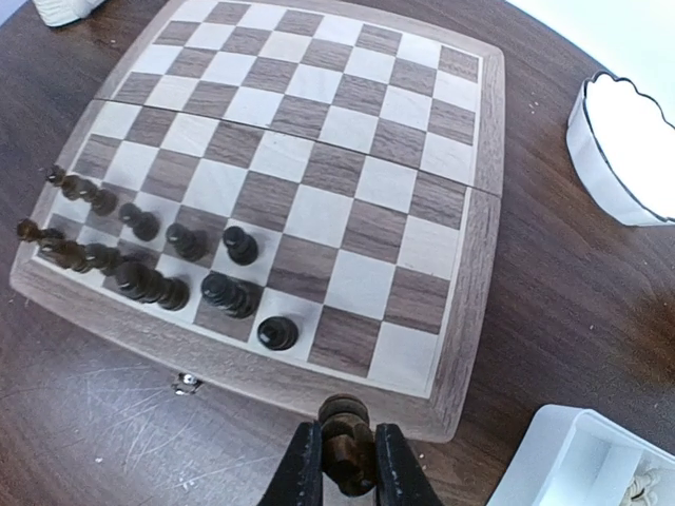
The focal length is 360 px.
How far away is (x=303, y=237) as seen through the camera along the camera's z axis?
0.606 ft

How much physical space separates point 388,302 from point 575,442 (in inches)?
6.72

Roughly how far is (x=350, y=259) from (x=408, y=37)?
0.178 m

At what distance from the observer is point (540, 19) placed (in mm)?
306

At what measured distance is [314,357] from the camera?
0.169m

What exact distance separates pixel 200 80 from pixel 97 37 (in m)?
0.180

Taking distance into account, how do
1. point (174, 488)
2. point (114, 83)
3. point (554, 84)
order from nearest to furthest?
point (174, 488)
point (114, 83)
point (554, 84)

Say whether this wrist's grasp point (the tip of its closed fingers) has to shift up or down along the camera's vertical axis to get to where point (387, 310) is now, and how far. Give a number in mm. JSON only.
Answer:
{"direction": "up", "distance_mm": 24}

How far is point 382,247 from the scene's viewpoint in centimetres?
18.6

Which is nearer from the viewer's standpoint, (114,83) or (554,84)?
(114,83)

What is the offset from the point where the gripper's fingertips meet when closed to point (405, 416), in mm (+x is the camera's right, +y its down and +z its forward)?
(30, 29, 72)

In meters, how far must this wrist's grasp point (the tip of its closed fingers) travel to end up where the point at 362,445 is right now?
0.013

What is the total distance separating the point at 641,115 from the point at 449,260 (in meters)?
0.260

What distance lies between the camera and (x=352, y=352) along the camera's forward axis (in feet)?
0.561

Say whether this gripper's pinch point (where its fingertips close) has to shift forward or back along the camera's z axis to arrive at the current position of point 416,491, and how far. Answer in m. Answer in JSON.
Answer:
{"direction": "back", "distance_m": 0.034}

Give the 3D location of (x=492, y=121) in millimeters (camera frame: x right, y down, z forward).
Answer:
(100, -87, 216)

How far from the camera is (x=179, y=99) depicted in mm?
203

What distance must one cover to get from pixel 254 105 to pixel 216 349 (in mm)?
144

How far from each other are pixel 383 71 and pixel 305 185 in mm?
102

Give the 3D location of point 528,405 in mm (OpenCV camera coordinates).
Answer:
(119, 99, 192)

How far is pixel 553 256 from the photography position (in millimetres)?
221

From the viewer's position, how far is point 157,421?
6.86 inches

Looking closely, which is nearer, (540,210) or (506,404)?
(506,404)

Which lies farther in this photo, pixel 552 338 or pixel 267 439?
pixel 552 338

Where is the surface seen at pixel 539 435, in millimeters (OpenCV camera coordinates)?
(117, 110, 171)

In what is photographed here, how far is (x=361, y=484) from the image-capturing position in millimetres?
74

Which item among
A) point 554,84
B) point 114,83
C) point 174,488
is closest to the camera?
point 174,488
